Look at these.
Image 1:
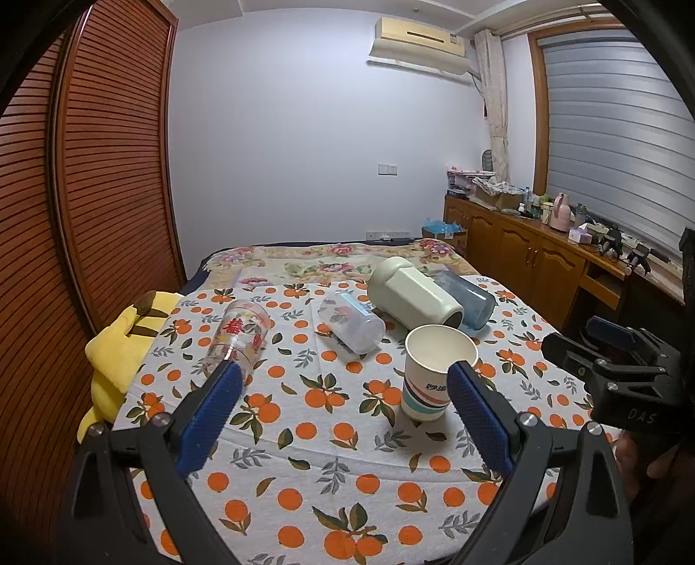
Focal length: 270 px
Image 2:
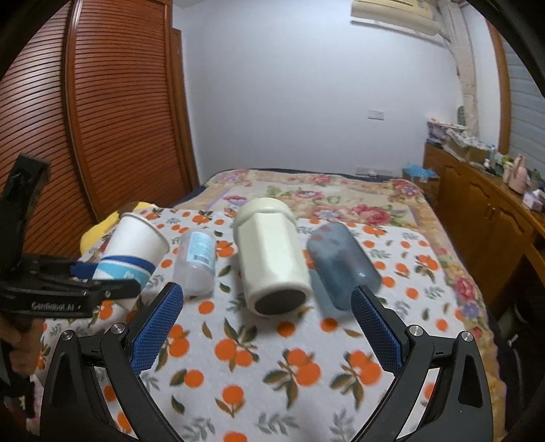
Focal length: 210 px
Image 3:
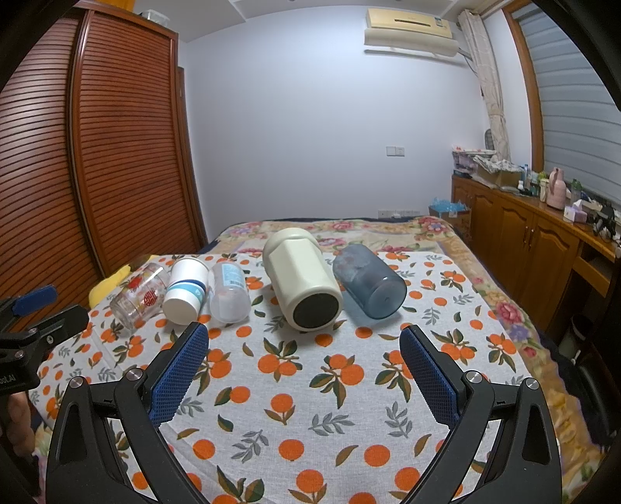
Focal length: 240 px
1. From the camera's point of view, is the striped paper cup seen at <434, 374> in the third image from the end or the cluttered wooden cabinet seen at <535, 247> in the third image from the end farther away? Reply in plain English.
For the cluttered wooden cabinet seen at <535, 247> in the third image from the end versus the striped paper cup seen at <434, 374> in the third image from the end, the deeper object is the cluttered wooden cabinet.
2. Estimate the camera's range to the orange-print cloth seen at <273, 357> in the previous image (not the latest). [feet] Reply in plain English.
The range from the camera to the orange-print cloth seen at <273, 357> in the previous image (not the latest) is 0.6 ft.
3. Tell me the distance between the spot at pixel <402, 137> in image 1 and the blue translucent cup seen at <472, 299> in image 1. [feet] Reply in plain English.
The 3D distance between the spot at pixel <402, 137> in image 1 and the blue translucent cup seen at <472, 299> in image 1 comes to 7.0 ft.
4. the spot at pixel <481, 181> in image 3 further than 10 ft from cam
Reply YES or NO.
NO
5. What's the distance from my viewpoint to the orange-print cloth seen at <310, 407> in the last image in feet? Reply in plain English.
The camera's distance to the orange-print cloth seen at <310, 407> in the last image comes out to 0.6 ft.
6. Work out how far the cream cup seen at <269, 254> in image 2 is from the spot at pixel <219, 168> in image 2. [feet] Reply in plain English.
Measured in 3D, the distance from the cream cup seen at <269, 254> in image 2 to the spot at pixel <219, 168> in image 2 is 7.5 ft.
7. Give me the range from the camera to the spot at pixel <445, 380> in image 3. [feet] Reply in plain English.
The spot at pixel <445, 380> in image 3 lies at roughly 0.2 ft from the camera.
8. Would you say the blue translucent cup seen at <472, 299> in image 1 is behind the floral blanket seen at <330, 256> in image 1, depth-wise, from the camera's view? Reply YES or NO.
NO
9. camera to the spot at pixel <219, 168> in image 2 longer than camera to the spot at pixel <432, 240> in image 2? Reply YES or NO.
YES
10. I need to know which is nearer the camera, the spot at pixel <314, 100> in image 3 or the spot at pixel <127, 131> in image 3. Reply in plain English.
Weighing the spot at pixel <314, 100> in image 3 against the spot at pixel <127, 131> in image 3 for camera distance, the nearer is the spot at pixel <127, 131> in image 3.
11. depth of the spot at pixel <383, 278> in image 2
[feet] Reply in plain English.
The estimated depth of the spot at pixel <383, 278> in image 2 from the camera is 0.8 ft.
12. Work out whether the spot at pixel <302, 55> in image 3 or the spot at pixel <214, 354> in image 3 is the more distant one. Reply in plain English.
Depth comparison of the spot at pixel <302, 55> in image 3 and the spot at pixel <214, 354> in image 3: the farther is the spot at pixel <302, 55> in image 3.
